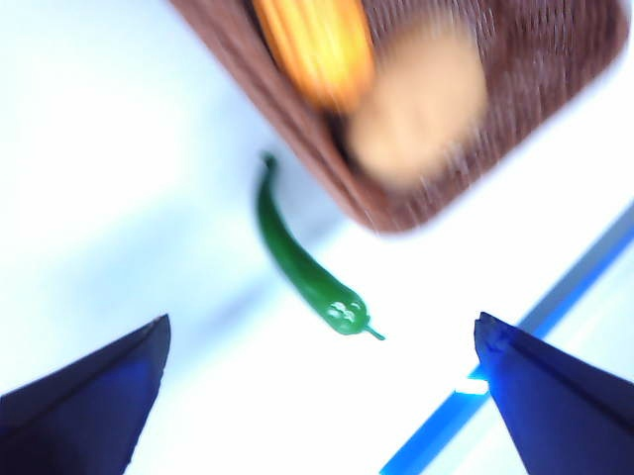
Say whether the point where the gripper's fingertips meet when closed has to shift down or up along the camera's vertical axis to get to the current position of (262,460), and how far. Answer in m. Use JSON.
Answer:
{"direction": "down", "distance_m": 0.129}

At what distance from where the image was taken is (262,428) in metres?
0.321

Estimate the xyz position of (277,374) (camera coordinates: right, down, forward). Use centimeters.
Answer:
(-3.4, 10.0, 32.8)

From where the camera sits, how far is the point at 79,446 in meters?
0.078

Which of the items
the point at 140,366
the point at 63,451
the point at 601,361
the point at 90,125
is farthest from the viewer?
the point at 601,361

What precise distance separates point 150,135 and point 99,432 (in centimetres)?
31.2

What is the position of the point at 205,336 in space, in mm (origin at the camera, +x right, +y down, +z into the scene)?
(-86, 72, 327)

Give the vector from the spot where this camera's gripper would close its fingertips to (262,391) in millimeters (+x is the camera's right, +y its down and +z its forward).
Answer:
(-45, 84, 193)

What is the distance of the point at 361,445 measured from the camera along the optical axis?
1.077 ft

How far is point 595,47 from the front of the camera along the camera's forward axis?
29.2 cm

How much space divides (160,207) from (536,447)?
31.1cm

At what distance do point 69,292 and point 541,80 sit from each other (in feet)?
1.174

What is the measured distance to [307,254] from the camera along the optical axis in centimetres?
32.6

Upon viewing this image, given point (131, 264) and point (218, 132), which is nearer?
point (131, 264)

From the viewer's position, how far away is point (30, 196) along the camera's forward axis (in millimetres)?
335

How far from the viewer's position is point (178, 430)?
0.315 m

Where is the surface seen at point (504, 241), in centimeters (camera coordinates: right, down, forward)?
(14.9, 0.3, 37.3)

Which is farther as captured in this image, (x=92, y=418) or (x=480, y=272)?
(x=480, y=272)

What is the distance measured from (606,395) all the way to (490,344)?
0.030 meters

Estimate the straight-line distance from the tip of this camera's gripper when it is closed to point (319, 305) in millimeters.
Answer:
179

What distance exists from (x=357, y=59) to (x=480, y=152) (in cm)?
10.0

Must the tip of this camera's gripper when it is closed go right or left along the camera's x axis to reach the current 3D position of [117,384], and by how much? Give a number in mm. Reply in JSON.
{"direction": "left", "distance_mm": 42}

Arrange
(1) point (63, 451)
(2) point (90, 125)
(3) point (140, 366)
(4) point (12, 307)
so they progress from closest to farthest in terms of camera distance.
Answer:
(1) point (63, 451), (3) point (140, 366), (4) point (12, 307), (2) point (90, 125)

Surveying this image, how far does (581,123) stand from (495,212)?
126mm

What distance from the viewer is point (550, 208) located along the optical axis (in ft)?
1.261

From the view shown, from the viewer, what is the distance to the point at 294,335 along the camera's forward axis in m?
0.334

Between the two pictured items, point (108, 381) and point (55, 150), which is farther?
point (55, 150)
